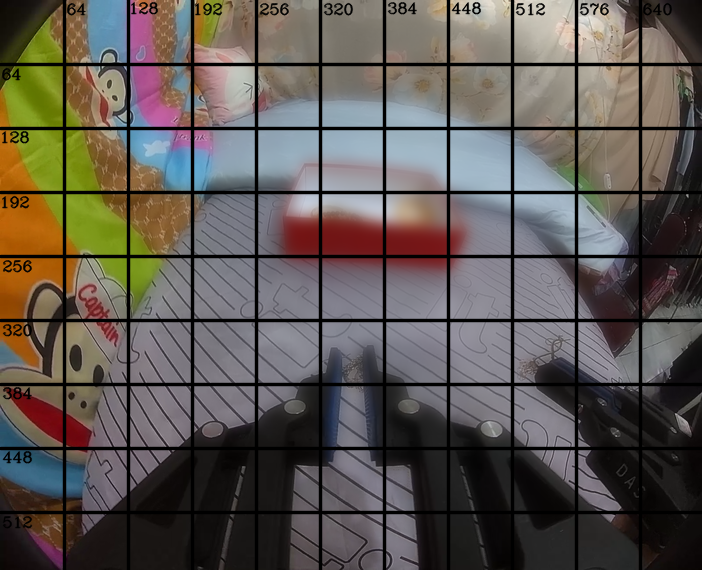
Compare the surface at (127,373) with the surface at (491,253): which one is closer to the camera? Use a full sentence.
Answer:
Comparing the surface at (127,373) with the surface at (491,253), the nearer to the camera is the surface at (127,373).
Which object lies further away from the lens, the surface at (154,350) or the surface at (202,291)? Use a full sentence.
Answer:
Between the surface at (154,350) and the surface at (202,291), the one lying at greater depth is the surface at (202,291).
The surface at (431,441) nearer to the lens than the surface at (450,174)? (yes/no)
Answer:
Yes
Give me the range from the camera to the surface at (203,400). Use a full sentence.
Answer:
The surface at (203,400) lies at roughly 20.3cm from the camera.
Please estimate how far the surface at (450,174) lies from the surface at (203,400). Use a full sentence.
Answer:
Measured in 3D, the distance from the surface at (450,174) to the surface at (203,400) is 59.5cm.
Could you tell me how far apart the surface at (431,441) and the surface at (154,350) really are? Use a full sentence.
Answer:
A straight line from the surface at (431,441) to the surface at (154,350) would be 28.2cm long.
